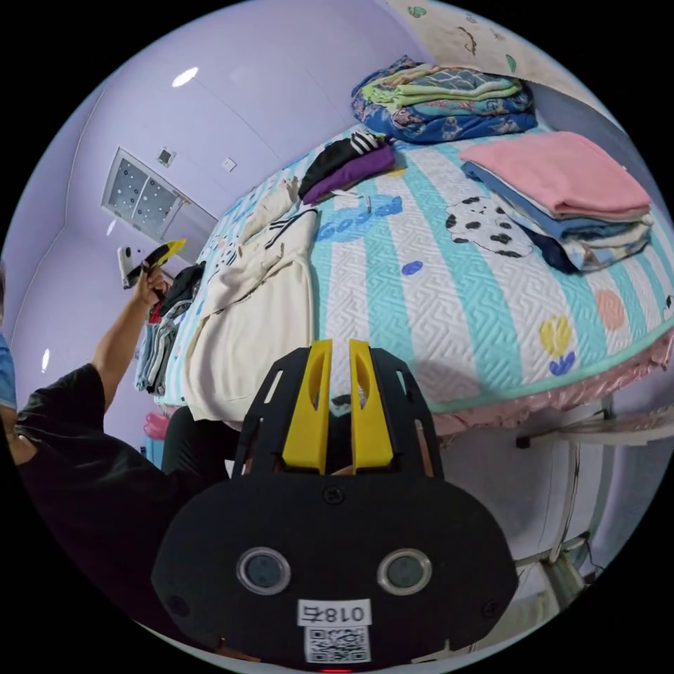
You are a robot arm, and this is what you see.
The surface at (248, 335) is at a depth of 429 mm.
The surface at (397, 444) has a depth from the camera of 63 mm.
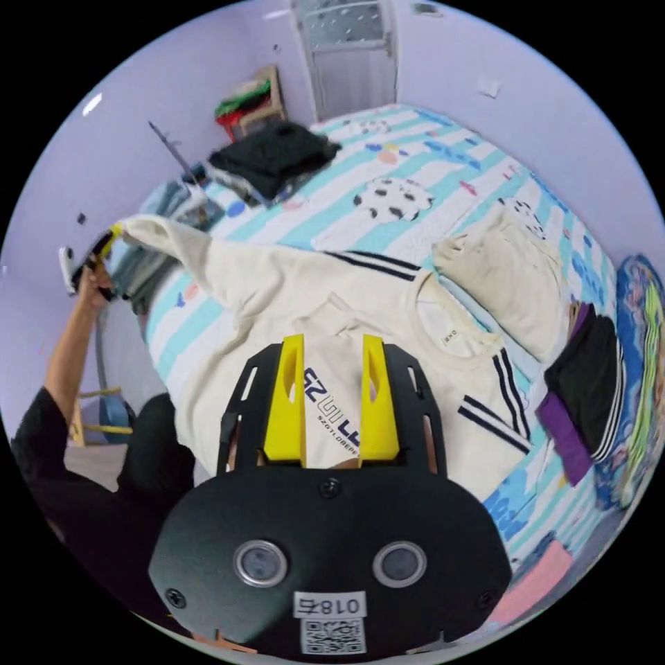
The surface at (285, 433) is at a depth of 65 mm.
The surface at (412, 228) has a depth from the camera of 370 mm.
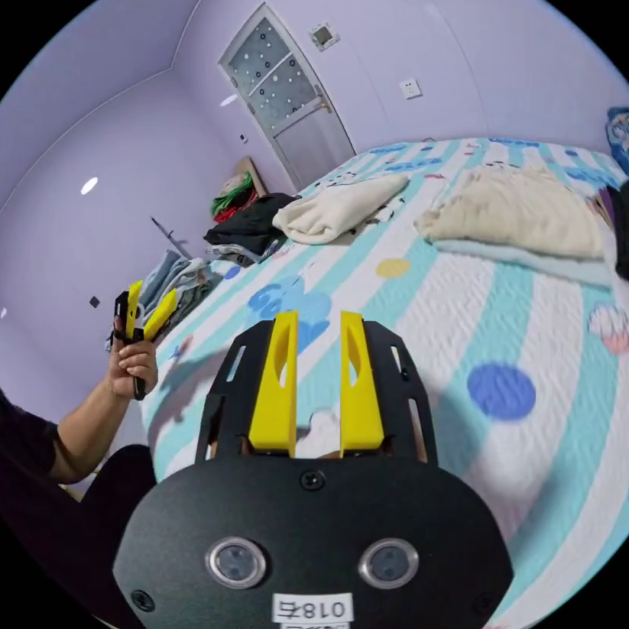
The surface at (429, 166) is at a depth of 570 mm.
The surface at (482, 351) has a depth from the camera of 180 mm.
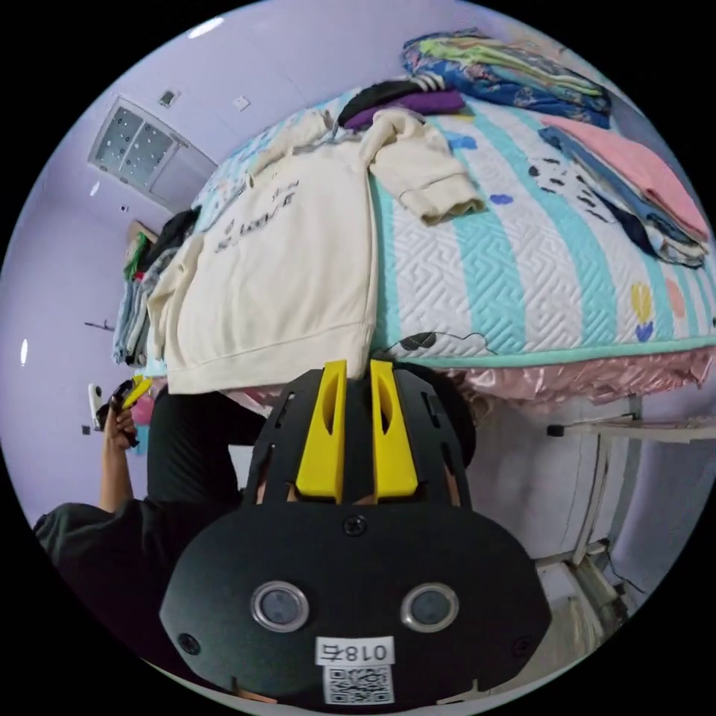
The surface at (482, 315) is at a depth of 189 mm.
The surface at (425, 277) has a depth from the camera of 210 mm.
